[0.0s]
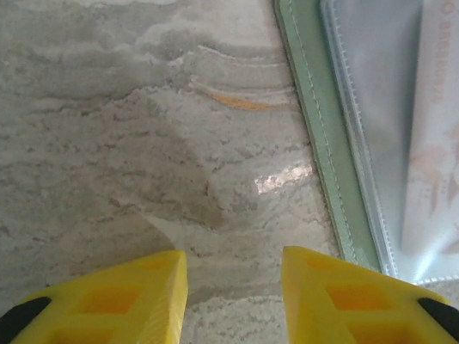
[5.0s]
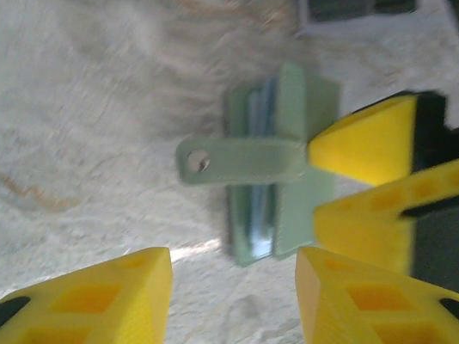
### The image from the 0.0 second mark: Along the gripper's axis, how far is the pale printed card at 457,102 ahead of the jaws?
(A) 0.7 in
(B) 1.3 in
A

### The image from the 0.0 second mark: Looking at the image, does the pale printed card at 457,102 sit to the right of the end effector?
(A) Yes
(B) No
A

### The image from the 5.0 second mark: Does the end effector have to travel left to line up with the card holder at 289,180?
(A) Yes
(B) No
B

